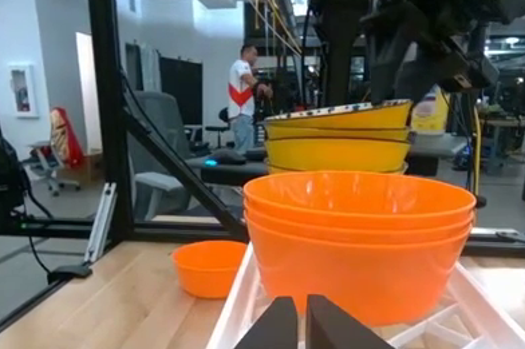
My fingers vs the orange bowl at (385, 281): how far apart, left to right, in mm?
About 43 millimeters right, I think.
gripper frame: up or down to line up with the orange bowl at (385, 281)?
It's down.
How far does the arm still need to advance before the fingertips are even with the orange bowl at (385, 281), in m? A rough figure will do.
Looks like 0.07 meters.
